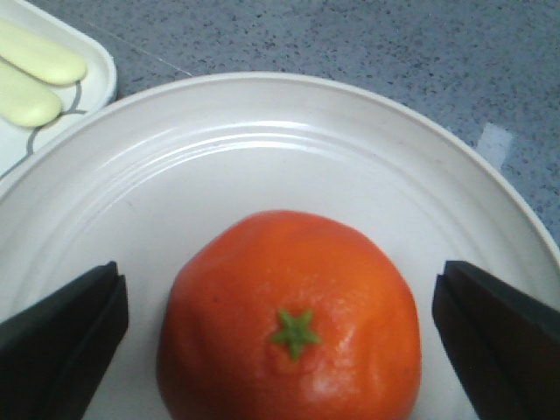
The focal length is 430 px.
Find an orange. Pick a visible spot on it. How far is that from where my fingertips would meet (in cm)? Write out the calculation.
Where the fingertips would meet: pixel (279, 314), depth ≈ 11.6 cm
Orange: pixel (290, 324), depth ≈ 9.6 cm
Ahead = object depth - fingertip depth = 9.6 - 11.6 = -2.0 cm
Right of the fingertips ≈ 0.3 cm
Down from the fingertips ≈ -0.4 cm
Straight-line distance = √(ahead² + right² + down²) = √((-2.0)² + 0.3² + (-0.4)²) = 2.1 cm
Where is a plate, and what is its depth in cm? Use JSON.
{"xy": [141, 183], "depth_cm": 16.5}
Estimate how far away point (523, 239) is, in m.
0.164
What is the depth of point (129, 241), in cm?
15.4
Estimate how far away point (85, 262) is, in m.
0.147
